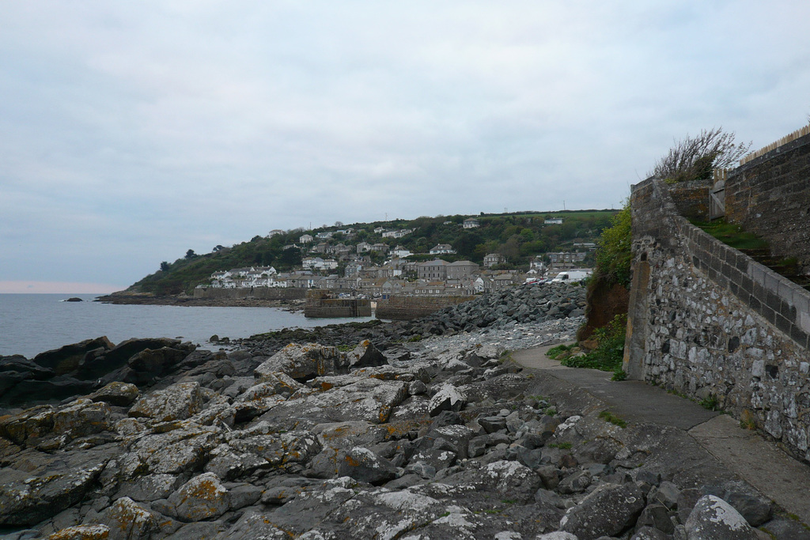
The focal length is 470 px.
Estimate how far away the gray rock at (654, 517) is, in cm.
405.1
